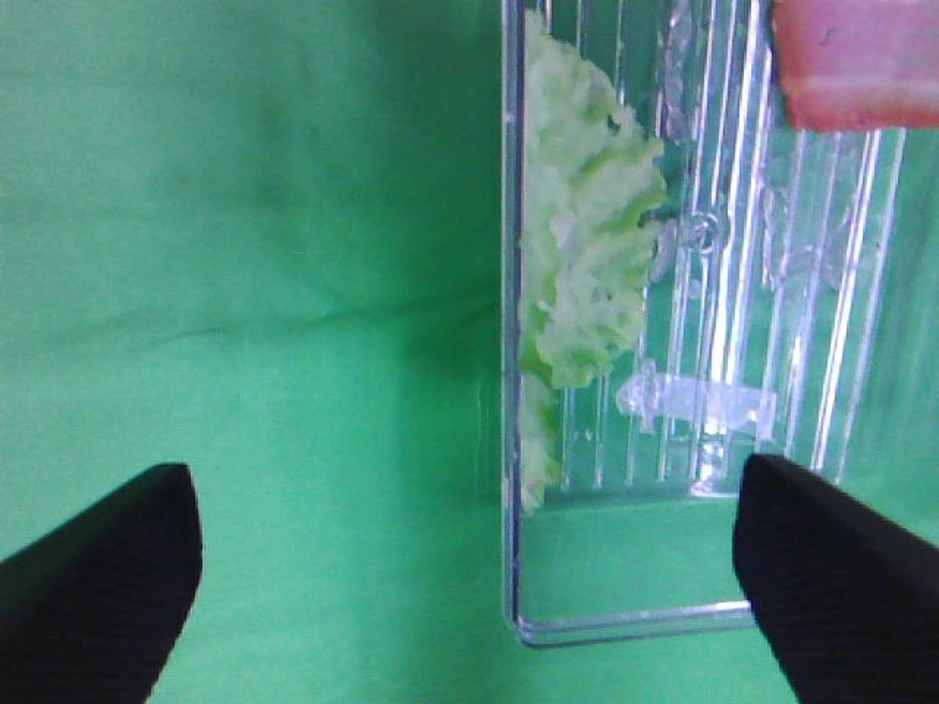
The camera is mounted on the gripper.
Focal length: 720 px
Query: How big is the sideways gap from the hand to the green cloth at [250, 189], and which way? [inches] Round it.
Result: 2 inches to the left, approximately.
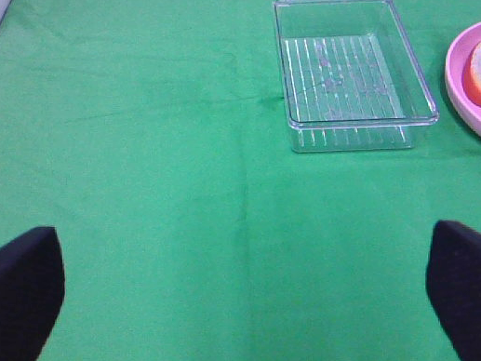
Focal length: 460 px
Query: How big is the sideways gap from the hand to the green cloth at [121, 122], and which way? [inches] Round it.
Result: 5 inches to the left, approximately.
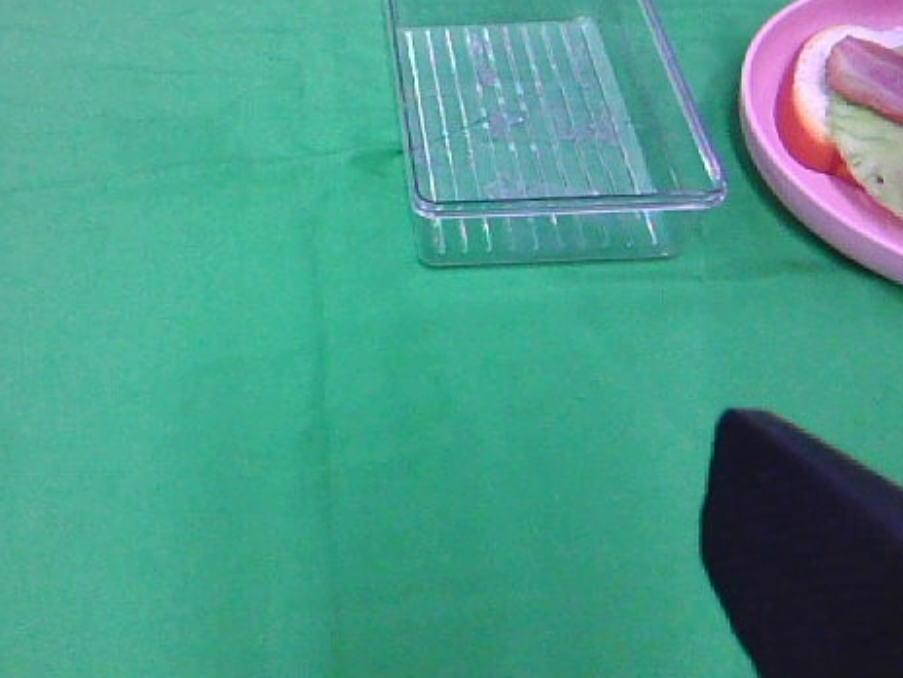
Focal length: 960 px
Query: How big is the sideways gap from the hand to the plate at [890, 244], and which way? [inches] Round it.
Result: 10 inches to the right, approximately.
